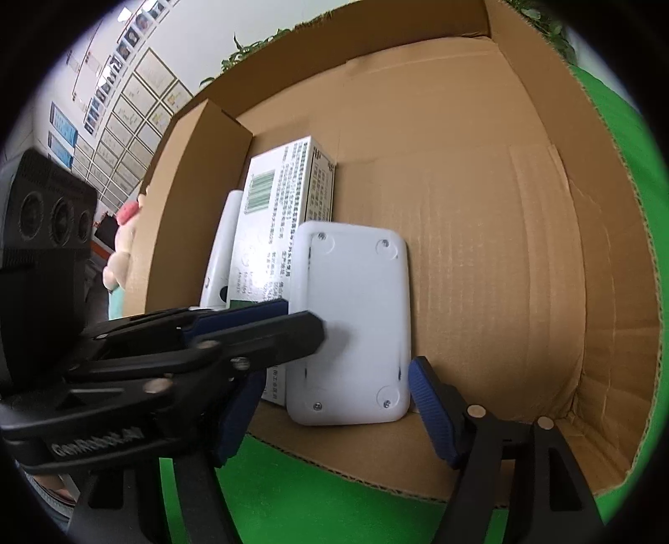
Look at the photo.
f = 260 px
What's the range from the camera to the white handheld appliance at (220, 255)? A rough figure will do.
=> 20 centimetres
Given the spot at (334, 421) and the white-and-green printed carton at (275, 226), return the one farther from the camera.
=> the white-and-green printed carton at (275, 226)
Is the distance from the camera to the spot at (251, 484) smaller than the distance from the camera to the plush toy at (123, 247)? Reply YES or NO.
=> YES
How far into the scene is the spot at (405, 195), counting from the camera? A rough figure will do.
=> 17 centimetres
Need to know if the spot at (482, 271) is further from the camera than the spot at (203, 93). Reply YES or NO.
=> NO
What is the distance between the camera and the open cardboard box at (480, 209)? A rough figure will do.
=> 14 centimetres
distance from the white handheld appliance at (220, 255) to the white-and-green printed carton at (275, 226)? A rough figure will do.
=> 7 centimetres
